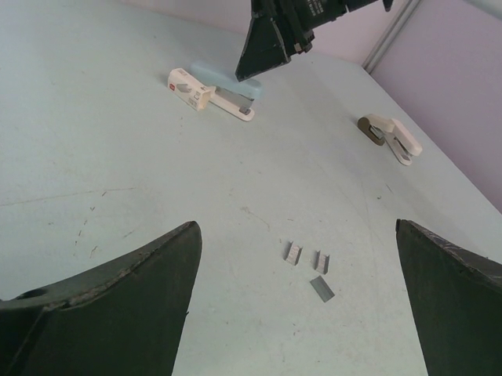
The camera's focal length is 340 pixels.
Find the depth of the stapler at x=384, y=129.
around 64.0cm
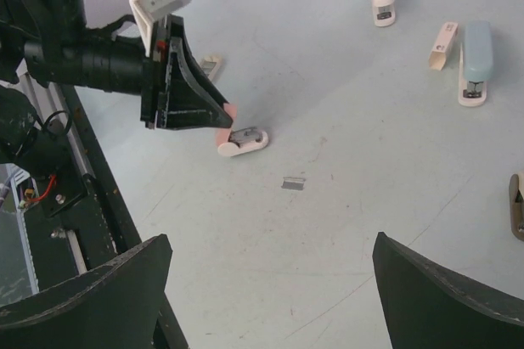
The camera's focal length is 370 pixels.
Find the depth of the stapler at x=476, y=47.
around 40.7cm
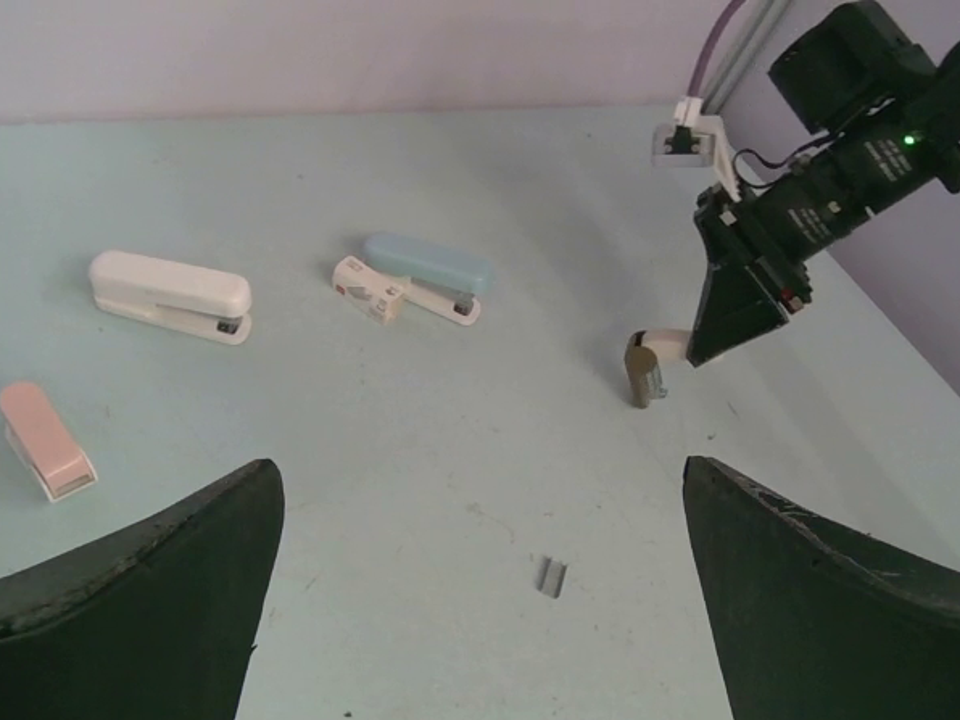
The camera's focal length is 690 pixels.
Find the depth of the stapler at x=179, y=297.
around 46.2cm
